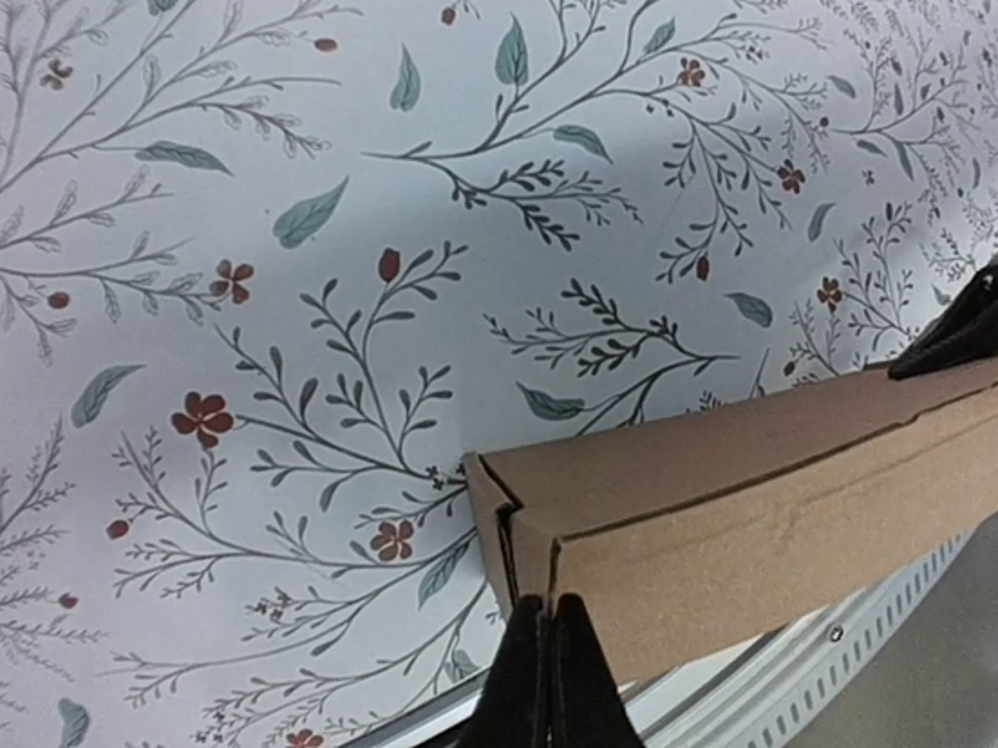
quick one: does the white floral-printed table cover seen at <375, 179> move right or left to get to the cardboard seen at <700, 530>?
Right.
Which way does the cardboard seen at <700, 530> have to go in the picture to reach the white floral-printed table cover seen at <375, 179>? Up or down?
Up.
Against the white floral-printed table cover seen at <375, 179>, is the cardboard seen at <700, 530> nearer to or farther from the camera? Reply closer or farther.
Closer.
